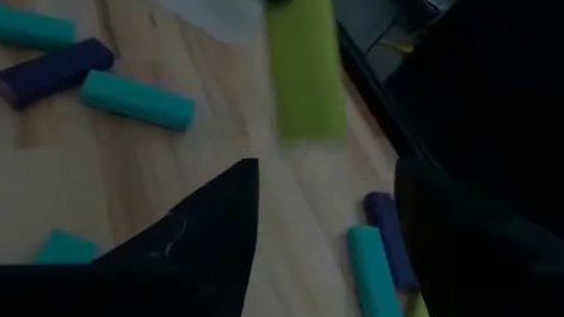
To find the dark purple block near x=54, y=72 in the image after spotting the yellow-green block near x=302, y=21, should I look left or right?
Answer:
left
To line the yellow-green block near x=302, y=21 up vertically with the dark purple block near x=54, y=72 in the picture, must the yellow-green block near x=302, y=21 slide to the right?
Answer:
no
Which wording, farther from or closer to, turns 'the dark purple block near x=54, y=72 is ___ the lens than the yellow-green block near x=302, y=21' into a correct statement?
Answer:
farther from
